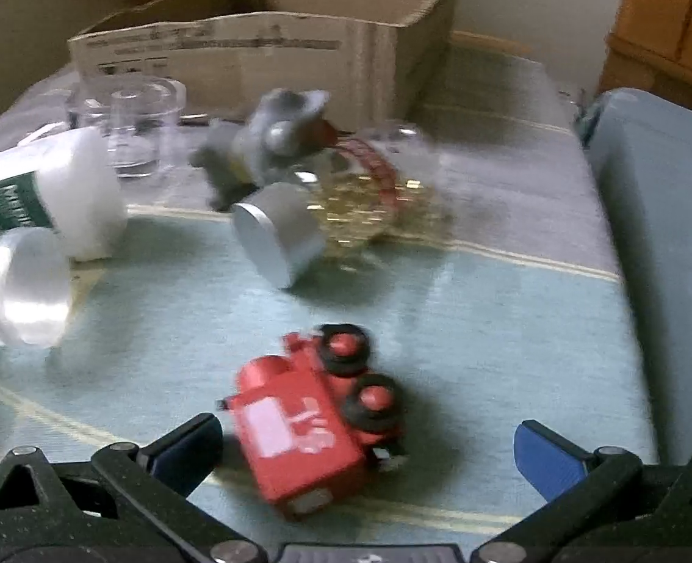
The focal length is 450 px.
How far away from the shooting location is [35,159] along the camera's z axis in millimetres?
165

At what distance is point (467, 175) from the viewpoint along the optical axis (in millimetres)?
253

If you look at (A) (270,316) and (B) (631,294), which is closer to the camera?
(A) (270,316)

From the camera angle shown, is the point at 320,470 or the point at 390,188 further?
the point at 390,188

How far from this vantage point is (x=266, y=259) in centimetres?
18.1

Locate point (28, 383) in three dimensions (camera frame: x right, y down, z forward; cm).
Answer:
(-13.9, 4.1, 16.0)

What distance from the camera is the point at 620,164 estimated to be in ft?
1.68

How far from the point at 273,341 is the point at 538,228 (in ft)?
0.48

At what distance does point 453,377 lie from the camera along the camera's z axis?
0.541 ft

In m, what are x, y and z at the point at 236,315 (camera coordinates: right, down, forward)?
(-0.045, 0.014, 0.184)

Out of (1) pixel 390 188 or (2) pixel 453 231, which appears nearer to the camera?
(1) pixel 390 188

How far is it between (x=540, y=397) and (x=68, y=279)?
0.21 metres

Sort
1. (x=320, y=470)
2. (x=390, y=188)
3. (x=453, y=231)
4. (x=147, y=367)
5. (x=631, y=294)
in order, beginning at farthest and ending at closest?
(x=631, y=294) → (x=453, y=231) → (x=390, y=188) → (x=147, y=367) → (x=320, y=470)

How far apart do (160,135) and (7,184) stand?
14.3 centimetres

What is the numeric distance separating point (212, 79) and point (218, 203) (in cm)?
9.8

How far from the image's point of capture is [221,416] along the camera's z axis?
153 mm

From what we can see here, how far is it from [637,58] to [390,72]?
65.4cm

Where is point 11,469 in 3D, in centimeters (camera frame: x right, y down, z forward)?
(-6.9, 3.6, 6.8)

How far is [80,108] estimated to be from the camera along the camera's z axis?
232mm

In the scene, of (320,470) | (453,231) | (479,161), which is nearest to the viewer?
(320,470)

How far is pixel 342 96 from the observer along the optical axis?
25.1cm

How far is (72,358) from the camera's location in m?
0.17

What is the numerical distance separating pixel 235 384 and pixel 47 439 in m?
0.08
